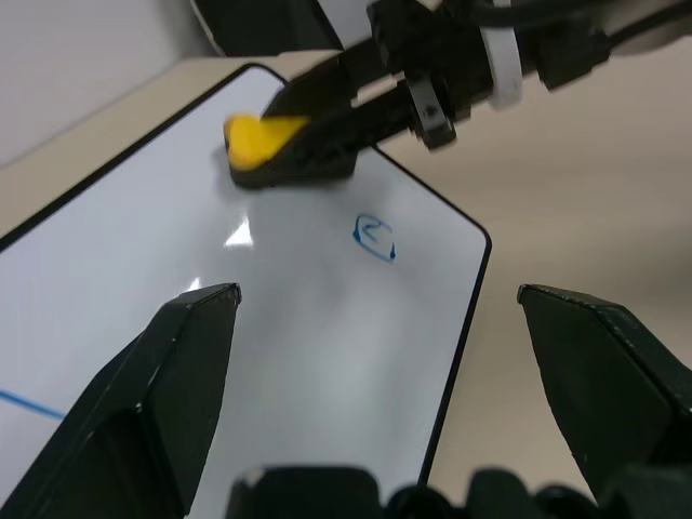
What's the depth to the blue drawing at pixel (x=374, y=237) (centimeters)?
24.5 centimeters
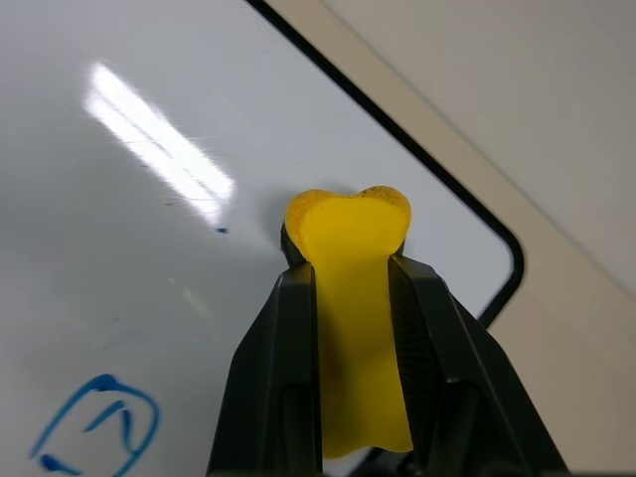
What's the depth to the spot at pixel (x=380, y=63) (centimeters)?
14.8 centimeters
